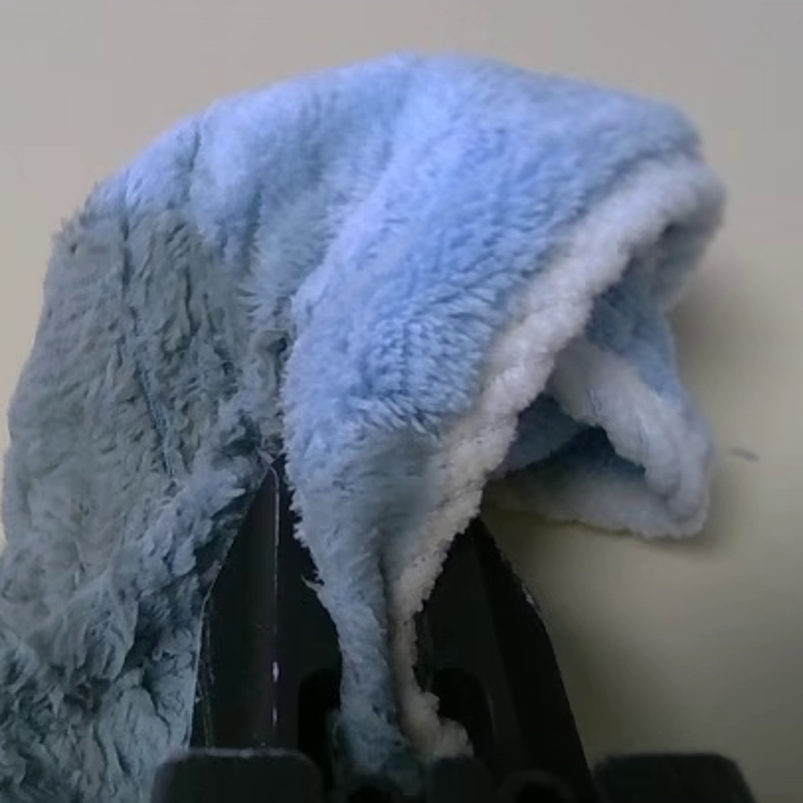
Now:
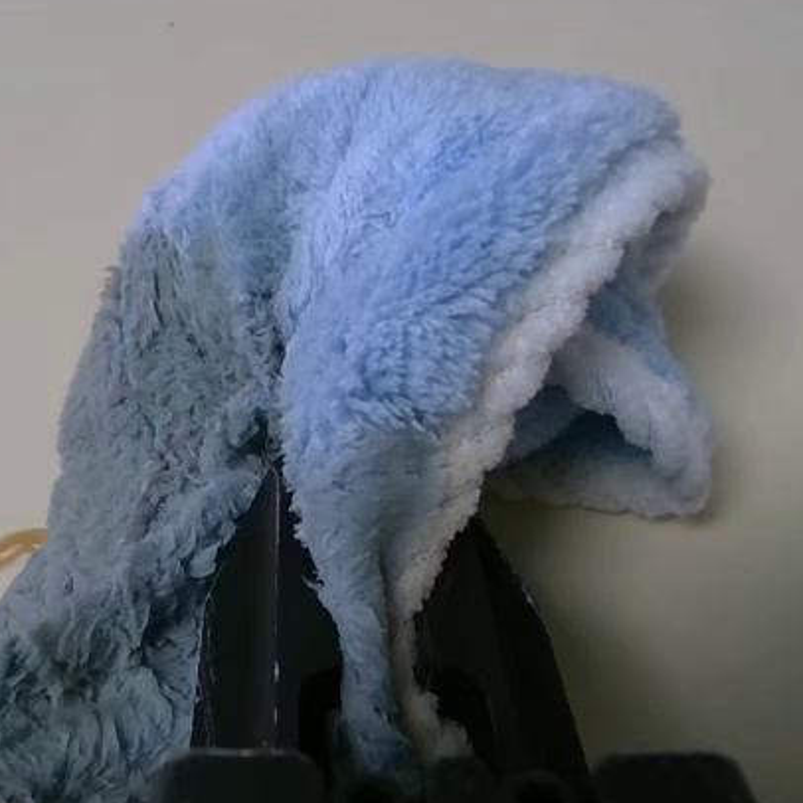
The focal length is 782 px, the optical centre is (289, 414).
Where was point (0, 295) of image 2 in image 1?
out of view
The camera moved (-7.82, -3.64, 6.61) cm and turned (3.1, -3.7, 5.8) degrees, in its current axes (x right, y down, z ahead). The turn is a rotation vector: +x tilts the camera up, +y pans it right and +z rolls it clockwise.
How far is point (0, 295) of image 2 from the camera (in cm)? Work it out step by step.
Match in image 1: out of view, so can't triangulate
Depth by eye ≈ 19.6 cm
